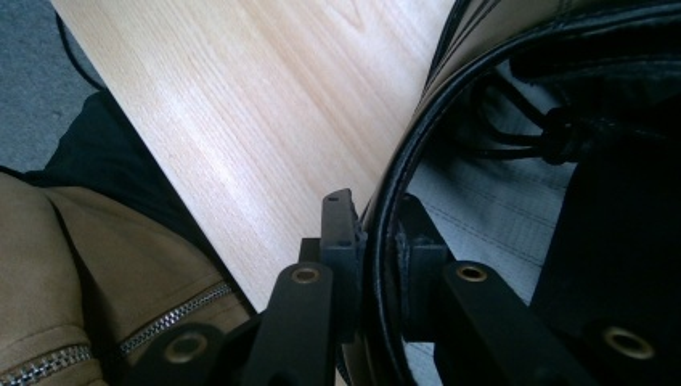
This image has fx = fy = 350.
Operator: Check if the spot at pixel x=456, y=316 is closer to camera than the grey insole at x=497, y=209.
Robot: yes
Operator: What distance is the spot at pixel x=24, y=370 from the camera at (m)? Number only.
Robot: 0.124
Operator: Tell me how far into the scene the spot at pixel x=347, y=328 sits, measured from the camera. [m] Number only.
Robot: 0.079
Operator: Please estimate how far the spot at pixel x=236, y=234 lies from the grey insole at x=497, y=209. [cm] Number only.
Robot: 12.6
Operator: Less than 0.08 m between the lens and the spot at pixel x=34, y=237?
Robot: no
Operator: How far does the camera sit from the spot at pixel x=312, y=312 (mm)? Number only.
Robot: 61
